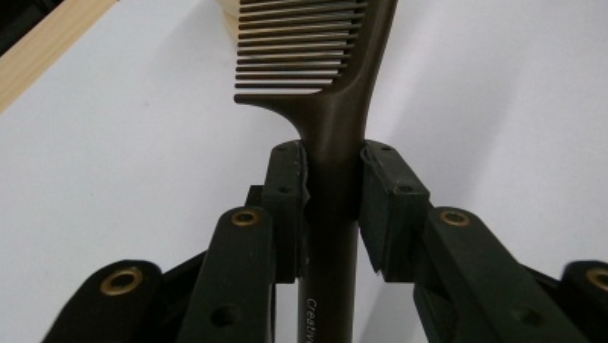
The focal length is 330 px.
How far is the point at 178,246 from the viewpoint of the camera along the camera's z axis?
189mm

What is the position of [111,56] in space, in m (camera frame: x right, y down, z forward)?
(-0.156, -0.093, 0.268)

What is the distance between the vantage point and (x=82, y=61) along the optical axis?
0.271 metres

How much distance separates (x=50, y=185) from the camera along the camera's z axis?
0.724 ft

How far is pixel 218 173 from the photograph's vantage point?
205 millimetres

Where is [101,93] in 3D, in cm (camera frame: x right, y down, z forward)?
(-15.4, -6.0, 25.1)

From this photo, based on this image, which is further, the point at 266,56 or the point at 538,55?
the point at 538,55

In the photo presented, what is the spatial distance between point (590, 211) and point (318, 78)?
0.534 ft

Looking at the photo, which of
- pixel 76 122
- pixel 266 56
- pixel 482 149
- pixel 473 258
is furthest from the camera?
pixel 76 122

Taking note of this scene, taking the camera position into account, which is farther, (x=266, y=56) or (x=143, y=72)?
(x=143, y=72)

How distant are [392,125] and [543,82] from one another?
96 millimetres

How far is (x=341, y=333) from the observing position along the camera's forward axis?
10.1 centimetres

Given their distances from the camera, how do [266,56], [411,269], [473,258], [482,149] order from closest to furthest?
[473,258] < [411,269] < [266,56] < [482,149]

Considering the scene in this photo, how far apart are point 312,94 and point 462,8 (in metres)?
0.202

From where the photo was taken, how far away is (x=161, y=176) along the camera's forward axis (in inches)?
8.28

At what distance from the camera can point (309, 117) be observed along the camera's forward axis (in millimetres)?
95

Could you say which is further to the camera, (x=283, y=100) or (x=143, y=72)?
(x=143, y=72)

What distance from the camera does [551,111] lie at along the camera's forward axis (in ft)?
0.621

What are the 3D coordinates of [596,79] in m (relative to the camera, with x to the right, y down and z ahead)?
(0.176, -0.055, 0.194)

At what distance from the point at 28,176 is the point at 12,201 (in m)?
0.018

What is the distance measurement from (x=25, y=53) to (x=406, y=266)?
40.6 centimetres

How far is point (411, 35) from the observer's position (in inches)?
9.04

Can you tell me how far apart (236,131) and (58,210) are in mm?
124
